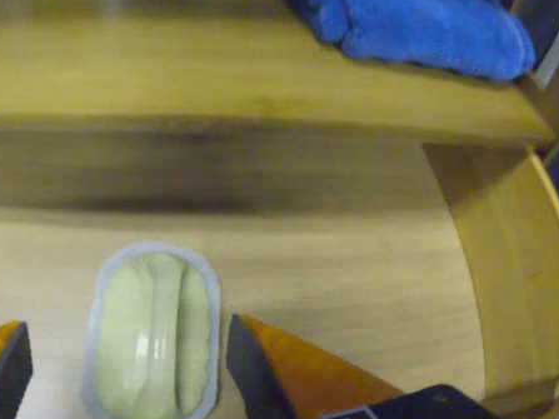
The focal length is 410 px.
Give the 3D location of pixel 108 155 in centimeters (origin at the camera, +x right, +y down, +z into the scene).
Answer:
(-13.3, -4.8, 29.8)

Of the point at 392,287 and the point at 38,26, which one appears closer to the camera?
the point at 38,26

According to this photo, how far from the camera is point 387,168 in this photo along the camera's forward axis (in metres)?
0.372

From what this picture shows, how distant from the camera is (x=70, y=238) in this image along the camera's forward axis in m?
0.249

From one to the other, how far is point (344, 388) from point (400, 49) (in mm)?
206

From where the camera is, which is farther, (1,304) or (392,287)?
(392,287)

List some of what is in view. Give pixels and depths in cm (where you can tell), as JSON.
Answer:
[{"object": "folded blue towel", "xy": [398, 4], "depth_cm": 21.1}, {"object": "wooden drawer", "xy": [485, 258]}, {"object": "countertop", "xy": [123, 71], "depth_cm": 18.3}]

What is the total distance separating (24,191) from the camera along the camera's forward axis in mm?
257

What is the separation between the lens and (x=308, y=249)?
0.298 m

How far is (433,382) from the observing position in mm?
257

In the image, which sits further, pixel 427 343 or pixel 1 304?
pixel 427 343

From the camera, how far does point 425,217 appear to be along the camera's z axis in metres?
0.349

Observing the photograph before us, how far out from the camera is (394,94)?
0.228 metres

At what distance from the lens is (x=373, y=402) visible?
0.098 metres

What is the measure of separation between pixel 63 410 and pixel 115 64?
22.4 centimetres

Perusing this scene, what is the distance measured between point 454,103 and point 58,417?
318mm

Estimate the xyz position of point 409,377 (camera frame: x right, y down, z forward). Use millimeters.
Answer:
(102, 130, 255)

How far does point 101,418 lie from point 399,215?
27.7cm
